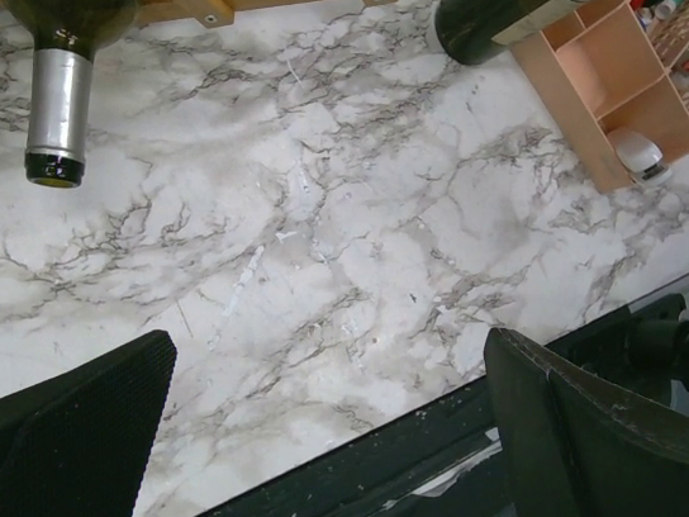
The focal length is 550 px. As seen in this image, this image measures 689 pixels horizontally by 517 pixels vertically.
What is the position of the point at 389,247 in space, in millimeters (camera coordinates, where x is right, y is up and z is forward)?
(39, 9, 477)

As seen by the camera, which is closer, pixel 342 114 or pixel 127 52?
pixel 127 52

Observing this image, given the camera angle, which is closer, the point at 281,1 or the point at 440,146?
the point at 281,1

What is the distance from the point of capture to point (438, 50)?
51.8 centimetres

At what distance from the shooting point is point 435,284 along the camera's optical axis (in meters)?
0.495

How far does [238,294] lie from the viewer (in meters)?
0.415

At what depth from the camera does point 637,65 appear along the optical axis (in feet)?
1.763

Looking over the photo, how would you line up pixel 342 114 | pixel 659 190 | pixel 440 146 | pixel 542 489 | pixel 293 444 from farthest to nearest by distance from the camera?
pixel 659 190, pixel 440 146, pixel 342 114, pixel 293 444, pixel 542 489

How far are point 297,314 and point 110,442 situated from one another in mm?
324

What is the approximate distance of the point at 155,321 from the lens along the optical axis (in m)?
0.387

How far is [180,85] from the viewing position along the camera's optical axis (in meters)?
0.408

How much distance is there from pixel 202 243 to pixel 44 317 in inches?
4.46

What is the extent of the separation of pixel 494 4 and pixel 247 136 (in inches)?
9.11

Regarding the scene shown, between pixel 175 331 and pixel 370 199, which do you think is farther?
pixel 370 199

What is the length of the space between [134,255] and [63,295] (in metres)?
0.052

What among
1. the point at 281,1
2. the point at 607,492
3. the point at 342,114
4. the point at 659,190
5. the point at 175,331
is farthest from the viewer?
the point at 659,190

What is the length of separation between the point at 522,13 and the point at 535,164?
0.546 feet

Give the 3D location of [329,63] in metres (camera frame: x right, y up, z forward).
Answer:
(-0.012, 0.164, 0.466)

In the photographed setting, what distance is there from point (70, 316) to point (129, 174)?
105mm

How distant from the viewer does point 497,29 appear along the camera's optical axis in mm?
469

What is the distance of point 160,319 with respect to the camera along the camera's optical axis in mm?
389

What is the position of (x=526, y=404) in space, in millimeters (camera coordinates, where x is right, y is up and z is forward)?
(39, -32, 117)

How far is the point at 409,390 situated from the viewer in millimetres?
474
